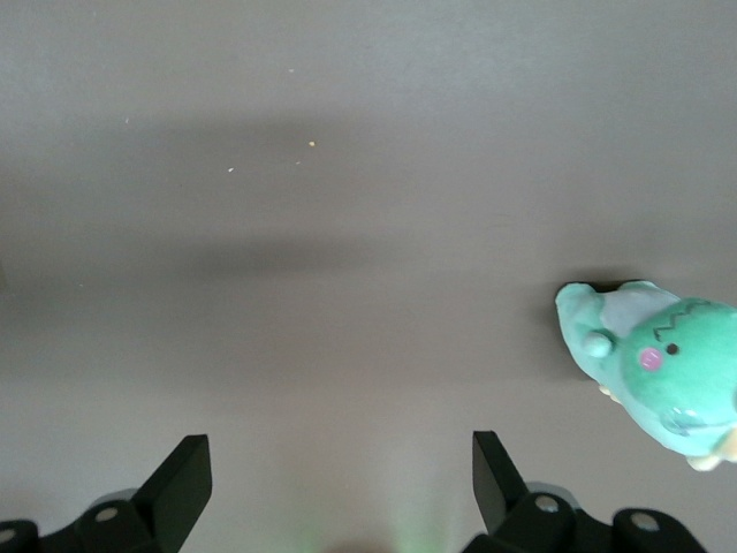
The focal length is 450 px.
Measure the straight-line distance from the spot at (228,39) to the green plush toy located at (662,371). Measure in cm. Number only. 43.4
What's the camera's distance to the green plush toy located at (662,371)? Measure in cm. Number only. 32.7
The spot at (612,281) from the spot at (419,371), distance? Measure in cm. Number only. 22.6
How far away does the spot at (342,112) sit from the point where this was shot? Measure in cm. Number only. 39.7
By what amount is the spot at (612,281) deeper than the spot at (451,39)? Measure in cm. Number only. 9.0
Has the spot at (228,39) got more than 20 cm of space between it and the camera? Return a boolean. True
